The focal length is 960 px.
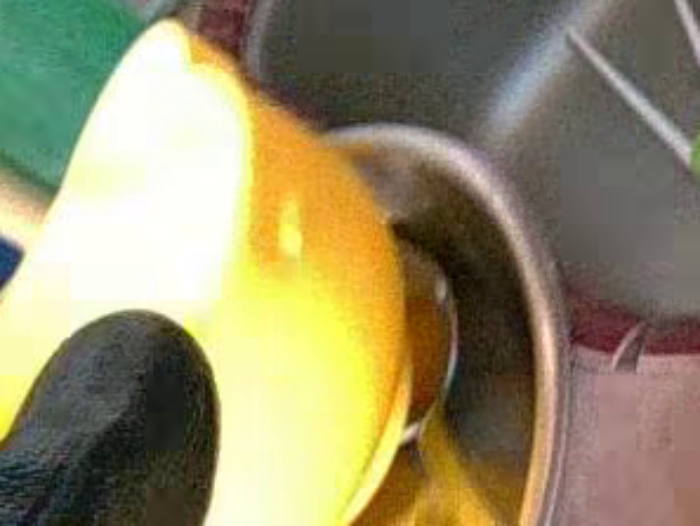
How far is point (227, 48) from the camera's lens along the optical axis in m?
0.38

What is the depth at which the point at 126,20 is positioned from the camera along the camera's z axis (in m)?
0.30

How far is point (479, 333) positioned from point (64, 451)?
11.0 cm

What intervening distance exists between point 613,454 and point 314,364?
0.181ft

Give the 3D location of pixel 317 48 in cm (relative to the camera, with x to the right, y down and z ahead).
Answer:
(-1.2, -8.4, 39.0)

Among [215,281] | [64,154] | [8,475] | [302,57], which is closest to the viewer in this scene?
[8,475]

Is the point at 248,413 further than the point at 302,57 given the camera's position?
No

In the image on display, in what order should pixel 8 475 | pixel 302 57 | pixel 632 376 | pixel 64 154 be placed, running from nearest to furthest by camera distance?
pixel 8 475
pixel 632 376
pixel 64 154
pixel 302 57

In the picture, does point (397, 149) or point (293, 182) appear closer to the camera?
point (293, 182)

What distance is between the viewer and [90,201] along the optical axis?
0.22m

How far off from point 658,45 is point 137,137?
30.2cm

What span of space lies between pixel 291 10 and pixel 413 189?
0.695 ft

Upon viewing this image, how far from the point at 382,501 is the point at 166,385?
0.10 meters

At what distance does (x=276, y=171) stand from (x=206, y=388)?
0.209ft

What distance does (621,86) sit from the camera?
0.44 m

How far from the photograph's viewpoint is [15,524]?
6.9 cm

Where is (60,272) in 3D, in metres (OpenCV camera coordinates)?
(-0.062, 0.003, 0.216)

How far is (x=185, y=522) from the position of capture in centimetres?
9.4

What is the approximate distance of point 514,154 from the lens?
0.44 meters

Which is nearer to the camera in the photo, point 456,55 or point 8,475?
point 8,475

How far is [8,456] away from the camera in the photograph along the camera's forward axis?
0.08 metres

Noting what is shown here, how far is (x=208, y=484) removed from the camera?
3.96 inches

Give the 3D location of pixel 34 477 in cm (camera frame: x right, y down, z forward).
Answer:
(-2.4, 1.6, 7.4)
